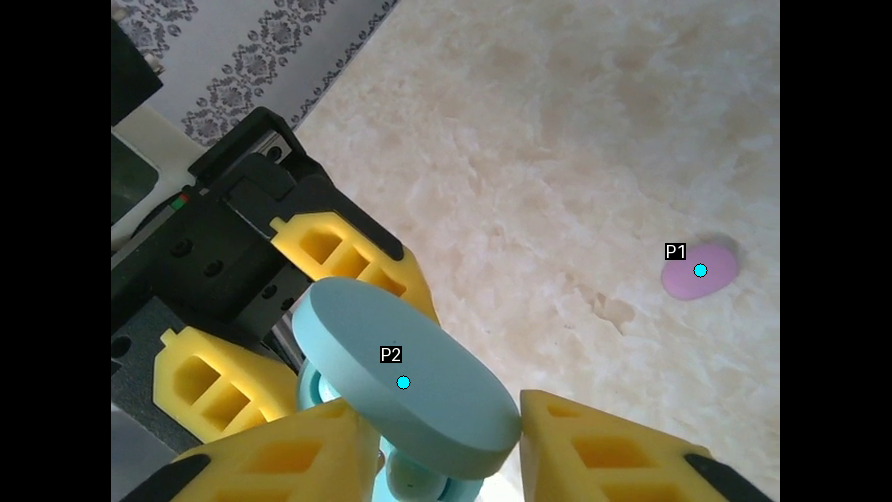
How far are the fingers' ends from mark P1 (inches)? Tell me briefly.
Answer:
Right now, mark P1 is 13.5in from the gripper tips.
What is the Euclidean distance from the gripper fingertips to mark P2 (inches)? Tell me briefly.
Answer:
Mark P2 is located 0.7in from the end effector's fingertips.
